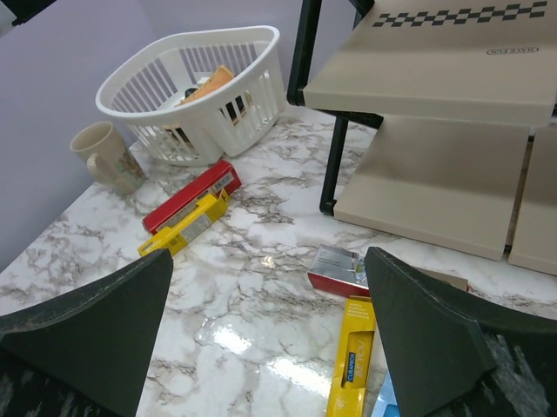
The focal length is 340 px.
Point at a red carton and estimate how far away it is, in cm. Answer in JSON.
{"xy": [221, 175], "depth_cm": 62.4}
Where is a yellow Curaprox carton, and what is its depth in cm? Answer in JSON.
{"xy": [346, 397], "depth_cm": 34.7}
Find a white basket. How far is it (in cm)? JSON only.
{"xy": [190, 134], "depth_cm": 64.7}
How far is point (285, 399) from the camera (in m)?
0.397
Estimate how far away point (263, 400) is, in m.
0.403
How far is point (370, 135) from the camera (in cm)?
65.1
